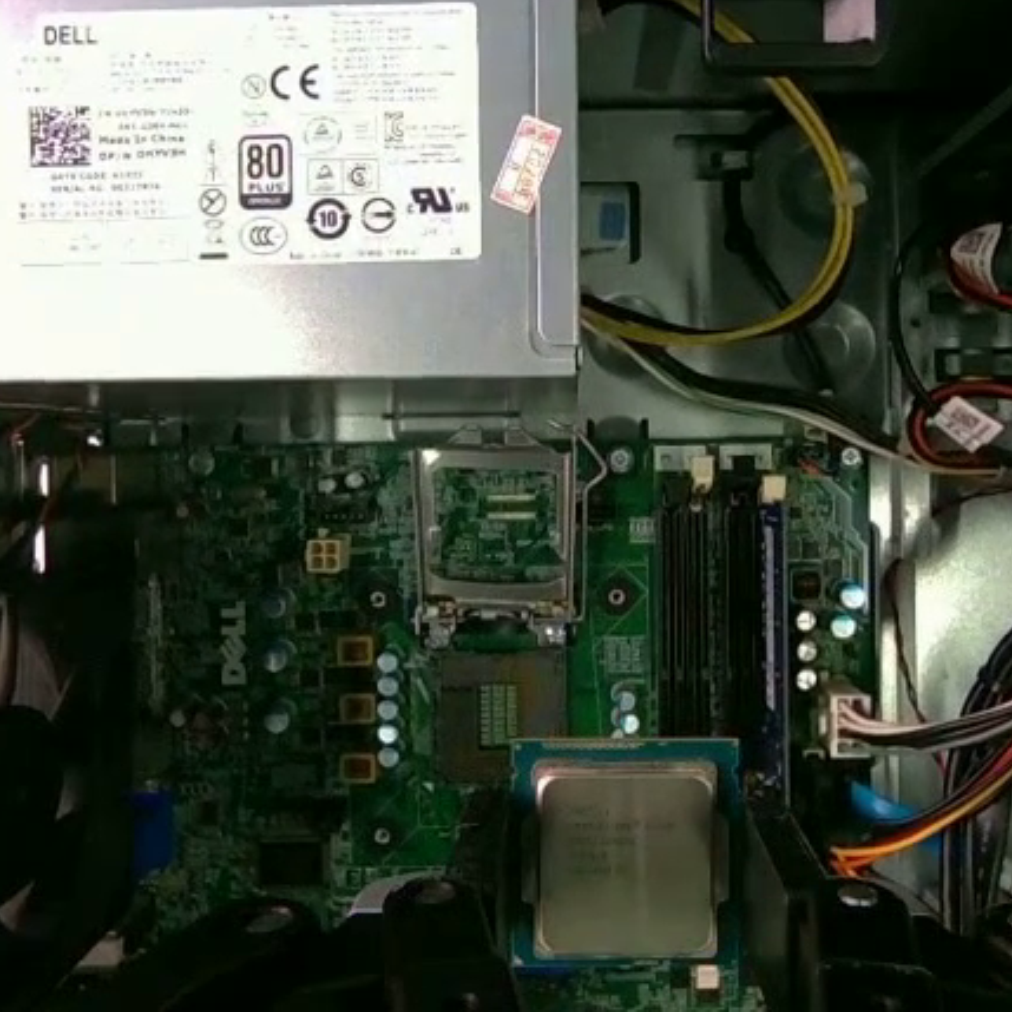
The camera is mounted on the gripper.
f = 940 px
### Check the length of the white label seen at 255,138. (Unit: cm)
7.5cm.

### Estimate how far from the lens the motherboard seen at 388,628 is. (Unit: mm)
294mm.

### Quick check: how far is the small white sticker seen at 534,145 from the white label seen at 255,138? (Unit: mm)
46mm.

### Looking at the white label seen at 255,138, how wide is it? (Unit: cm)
4.2cm.

